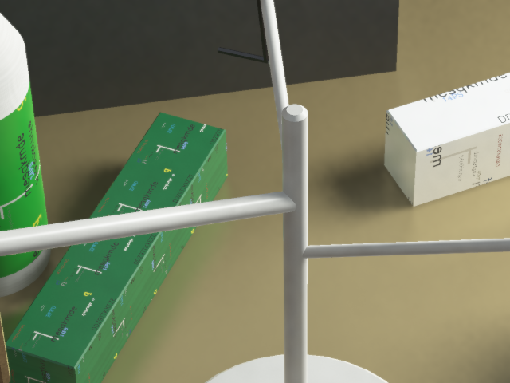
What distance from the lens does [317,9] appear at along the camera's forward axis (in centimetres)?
117.2

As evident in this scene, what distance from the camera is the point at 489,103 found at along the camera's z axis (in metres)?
1.128

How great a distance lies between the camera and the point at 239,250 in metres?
1.109

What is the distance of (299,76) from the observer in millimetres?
1206

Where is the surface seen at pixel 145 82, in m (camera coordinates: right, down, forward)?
(-0.066, -0.066, 1.188)

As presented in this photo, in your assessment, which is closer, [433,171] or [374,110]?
[433,171]

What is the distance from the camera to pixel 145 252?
1056mm

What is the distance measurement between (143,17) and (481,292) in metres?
0.256

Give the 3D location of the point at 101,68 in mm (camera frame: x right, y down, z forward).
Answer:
(-91, -73, 1174)

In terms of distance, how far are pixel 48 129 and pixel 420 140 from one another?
0.756 feet

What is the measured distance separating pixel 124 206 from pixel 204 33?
5.55 inches

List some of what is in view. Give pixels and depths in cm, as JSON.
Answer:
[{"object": "box", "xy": [119, 270], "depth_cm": 104.7}]

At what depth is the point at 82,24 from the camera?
1149mm

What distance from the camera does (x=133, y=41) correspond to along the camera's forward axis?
1.165 meters

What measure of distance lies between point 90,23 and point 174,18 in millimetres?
49

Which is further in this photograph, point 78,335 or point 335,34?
point 335,34

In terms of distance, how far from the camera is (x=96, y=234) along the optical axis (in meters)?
0.786

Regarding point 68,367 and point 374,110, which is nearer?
point 68,367
